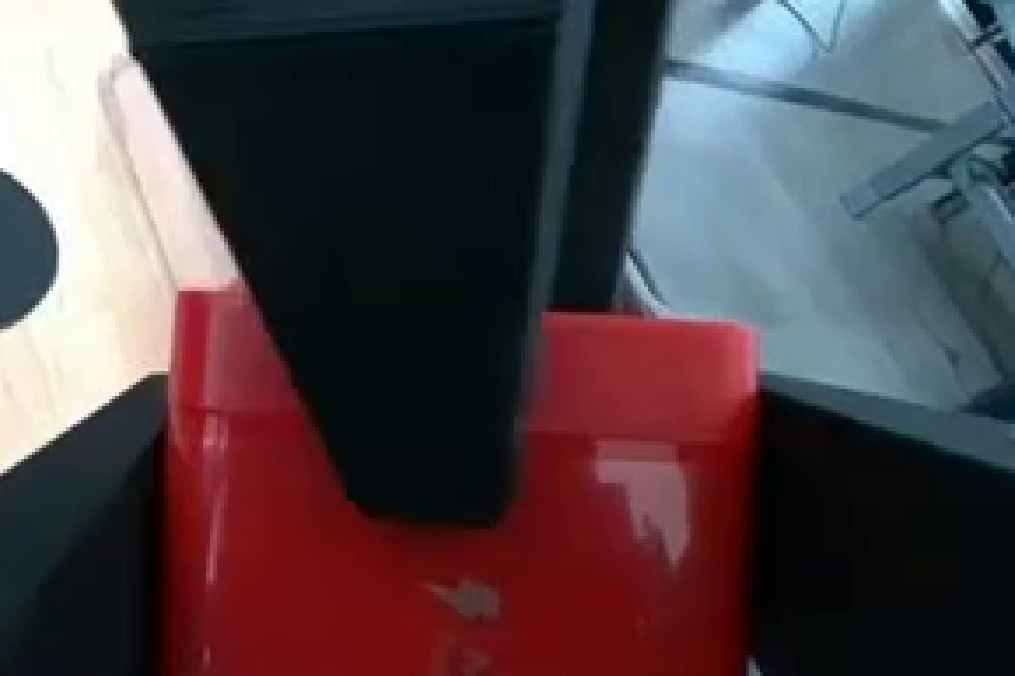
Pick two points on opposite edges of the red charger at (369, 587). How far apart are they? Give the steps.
True span ≈ 4.4 cm
Edges: (165, 576), (746, 608)
Apparent span = √((746 - 165)² + (608 - 576)²) = 582 px
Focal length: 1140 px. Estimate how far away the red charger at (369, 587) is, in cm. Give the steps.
Distance from the camera = focal length · true span / apparent span = 1140 · 4.4 / 582 = 8.6 cm
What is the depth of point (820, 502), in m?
0.08
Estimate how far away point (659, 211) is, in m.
2.55
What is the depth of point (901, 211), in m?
3.37
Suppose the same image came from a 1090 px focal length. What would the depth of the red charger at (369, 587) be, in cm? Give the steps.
Distance from the camera = focal length · true span / apparent span = 1090 · 4.4 / 582 = 8.2 cm
